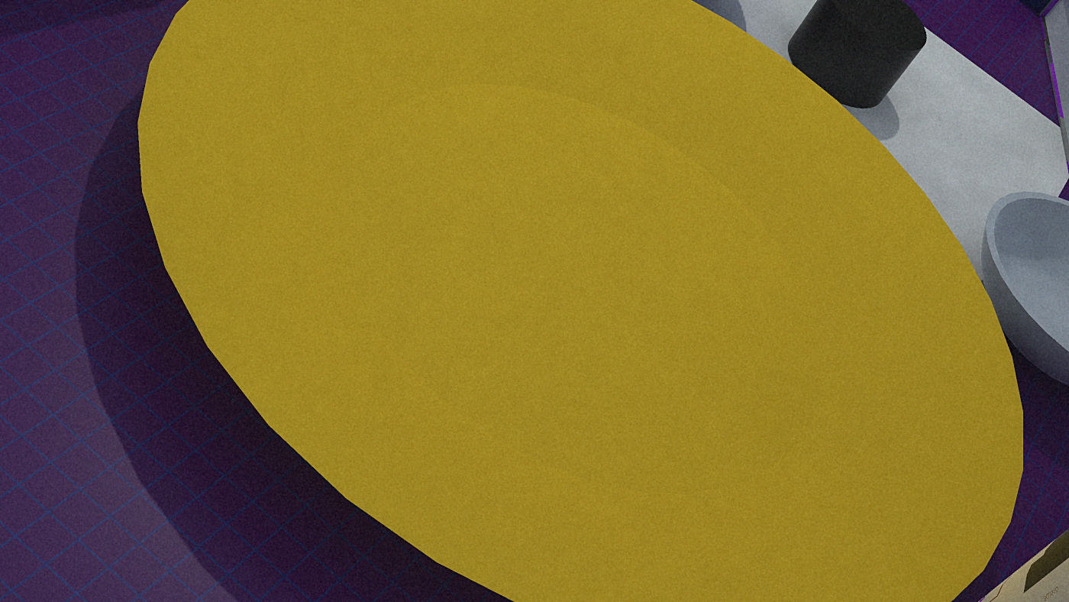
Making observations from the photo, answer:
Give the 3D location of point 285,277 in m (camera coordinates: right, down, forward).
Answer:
(-0.060, -0.006, 0.334)

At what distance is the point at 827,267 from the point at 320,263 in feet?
0.550

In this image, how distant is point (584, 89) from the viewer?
0.446 meters

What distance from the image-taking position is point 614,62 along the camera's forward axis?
1.494 ft

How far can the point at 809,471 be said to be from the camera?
37.2 cm

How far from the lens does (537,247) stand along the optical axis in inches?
15.34

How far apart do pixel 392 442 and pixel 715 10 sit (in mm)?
274

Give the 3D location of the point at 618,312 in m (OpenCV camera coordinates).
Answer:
(0.023, 0.003, 0.385)

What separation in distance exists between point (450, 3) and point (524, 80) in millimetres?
33

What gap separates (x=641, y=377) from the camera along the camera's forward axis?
0.372 metres

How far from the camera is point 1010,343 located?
0.462 metres

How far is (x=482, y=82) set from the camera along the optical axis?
429mm

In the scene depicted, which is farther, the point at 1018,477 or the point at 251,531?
the point at 1018,477

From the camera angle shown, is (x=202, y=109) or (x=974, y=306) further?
(x=974, y=306)

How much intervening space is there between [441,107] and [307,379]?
0.423 ft

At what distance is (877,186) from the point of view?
454mm

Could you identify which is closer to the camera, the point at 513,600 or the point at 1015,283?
the point at 513,600
